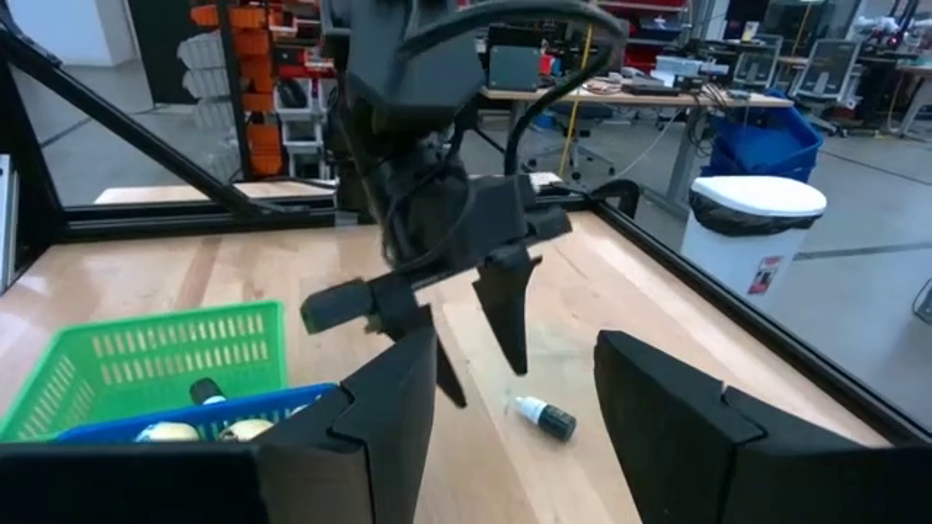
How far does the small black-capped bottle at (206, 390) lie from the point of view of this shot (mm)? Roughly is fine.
It's roughly 340 millimetres from the lens.
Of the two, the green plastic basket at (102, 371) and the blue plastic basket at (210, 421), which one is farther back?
That's the green plastic basket.
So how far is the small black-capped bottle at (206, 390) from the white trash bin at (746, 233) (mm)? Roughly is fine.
Around 1676 millimetres.
